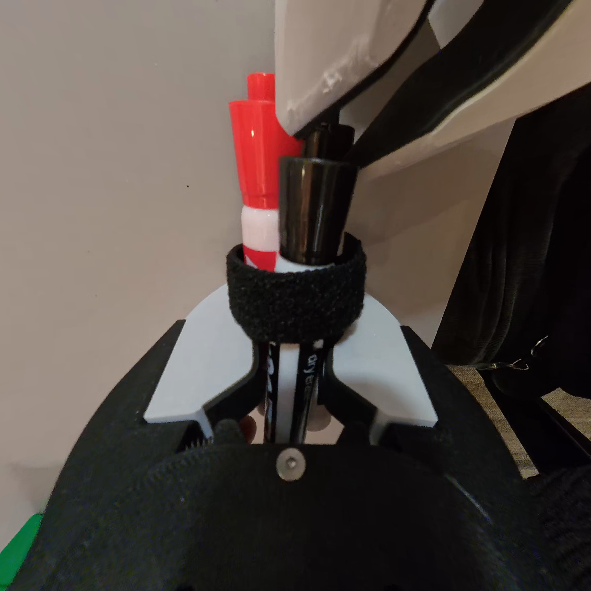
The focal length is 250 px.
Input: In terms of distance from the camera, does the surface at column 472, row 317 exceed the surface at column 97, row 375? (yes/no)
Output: yes
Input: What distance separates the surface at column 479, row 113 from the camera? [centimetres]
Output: about 4.6 cm
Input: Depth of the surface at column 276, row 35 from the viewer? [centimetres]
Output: about 4.0 cm
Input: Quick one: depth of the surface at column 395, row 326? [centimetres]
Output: about 9.2 cm
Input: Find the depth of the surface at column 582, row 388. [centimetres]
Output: about 22.4 cm
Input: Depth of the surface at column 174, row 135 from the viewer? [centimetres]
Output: about 11.3 cm
